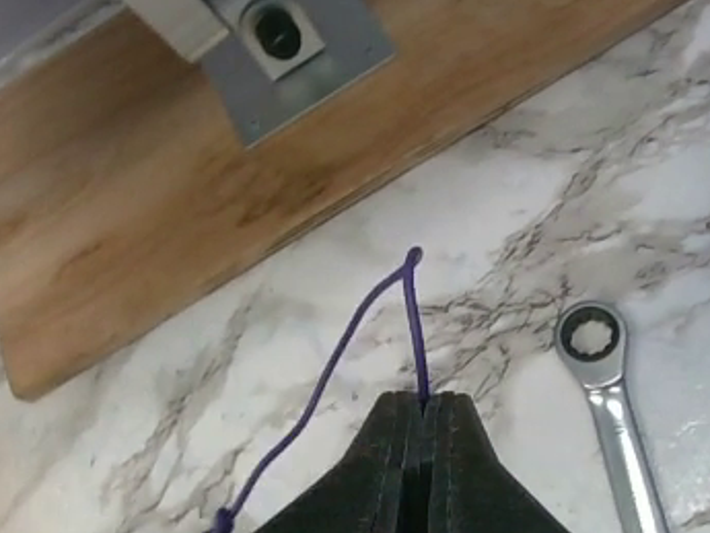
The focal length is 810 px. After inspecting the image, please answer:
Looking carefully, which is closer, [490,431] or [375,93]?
[490,431]

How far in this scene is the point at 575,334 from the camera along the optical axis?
1.162 feet

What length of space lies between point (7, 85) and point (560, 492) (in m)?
0.444

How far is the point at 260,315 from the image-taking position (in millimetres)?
428

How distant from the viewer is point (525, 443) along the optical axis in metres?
0.345

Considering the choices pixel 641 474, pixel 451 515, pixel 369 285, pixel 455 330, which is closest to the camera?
pixel 451 515

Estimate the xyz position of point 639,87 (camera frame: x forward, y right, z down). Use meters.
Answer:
(0.398, 0.143, -0.091)

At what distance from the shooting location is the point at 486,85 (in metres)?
0.420

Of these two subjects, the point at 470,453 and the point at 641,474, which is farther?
the point at 641,474

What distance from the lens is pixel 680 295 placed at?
1.134 ft

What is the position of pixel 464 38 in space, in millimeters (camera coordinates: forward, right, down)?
(438, 59, -123)

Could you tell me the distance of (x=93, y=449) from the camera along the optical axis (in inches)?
17.02

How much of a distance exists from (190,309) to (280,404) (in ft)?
0.267

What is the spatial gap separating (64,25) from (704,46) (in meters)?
0.426

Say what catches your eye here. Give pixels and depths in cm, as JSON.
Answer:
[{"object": "ratchet wrench", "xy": [612, 418], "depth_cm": 33.0}]

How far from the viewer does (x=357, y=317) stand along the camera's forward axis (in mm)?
404

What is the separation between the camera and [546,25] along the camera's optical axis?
1.383 feet

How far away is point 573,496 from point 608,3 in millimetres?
253
